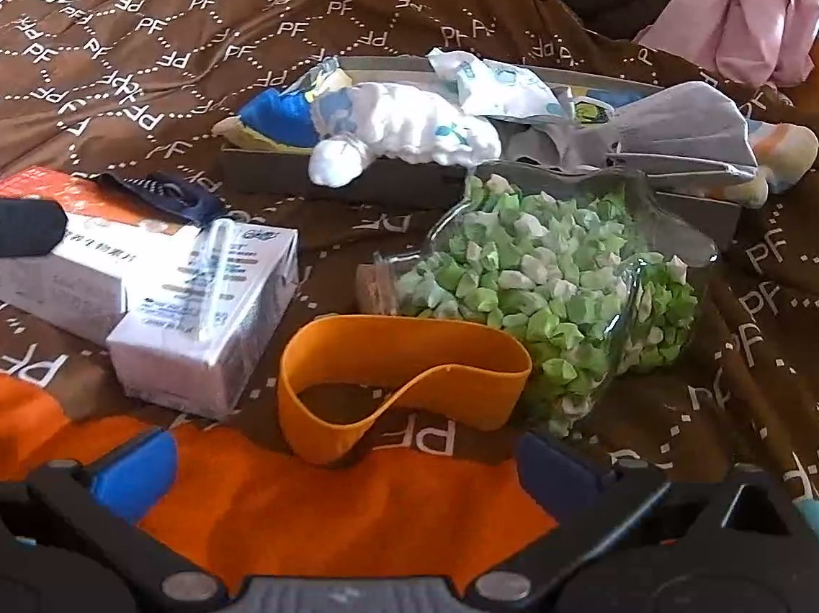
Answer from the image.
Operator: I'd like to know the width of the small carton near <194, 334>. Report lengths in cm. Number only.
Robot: 6.8
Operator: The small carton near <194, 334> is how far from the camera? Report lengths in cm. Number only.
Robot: 21.8
